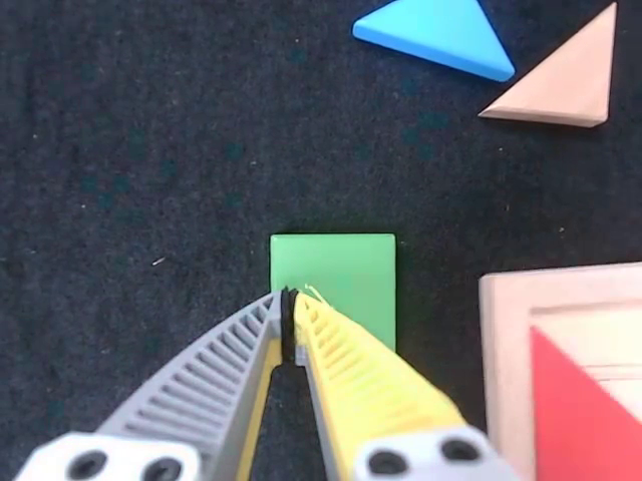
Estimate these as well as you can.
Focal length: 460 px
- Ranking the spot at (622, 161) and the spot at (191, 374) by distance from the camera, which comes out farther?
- the spot at (622, 161)
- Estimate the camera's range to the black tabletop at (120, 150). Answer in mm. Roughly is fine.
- 132 millimeters
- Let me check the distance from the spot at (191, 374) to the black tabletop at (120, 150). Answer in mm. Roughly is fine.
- 71 millimeters
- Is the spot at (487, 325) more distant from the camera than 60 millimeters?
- yes
